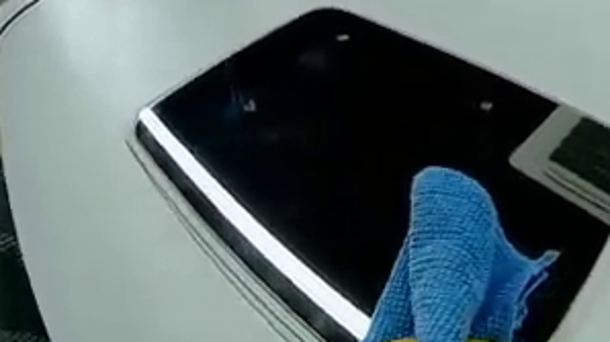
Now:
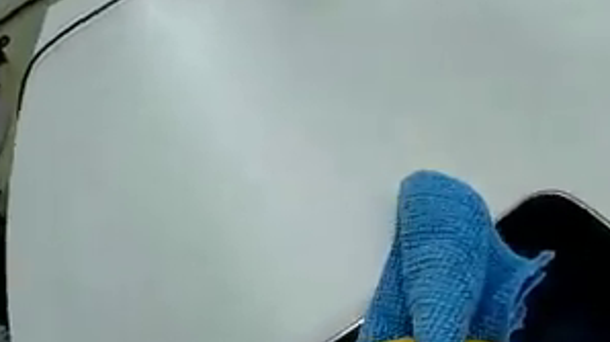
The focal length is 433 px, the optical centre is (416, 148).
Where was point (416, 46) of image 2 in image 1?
out of view
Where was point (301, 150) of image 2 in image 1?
[187, 22]
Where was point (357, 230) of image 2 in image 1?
[213, 43]
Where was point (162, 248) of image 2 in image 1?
[105, 78]
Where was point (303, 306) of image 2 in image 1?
[181, 76]
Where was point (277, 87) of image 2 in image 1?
[174, 1]
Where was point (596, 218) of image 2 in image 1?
[349, 15]
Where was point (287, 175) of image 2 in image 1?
[178, 32]
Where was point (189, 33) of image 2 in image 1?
out of view
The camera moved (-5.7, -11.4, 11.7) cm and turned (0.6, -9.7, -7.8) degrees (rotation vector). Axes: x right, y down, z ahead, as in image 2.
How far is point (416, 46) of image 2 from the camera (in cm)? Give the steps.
In image 1: out of view, so can't triangulate
Depth ≈ 26.0 cm
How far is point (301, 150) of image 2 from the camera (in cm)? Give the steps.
In image 1: (187, 22)
Lens distortion: too large to triangulate
Depth ≈ 19.7 cm
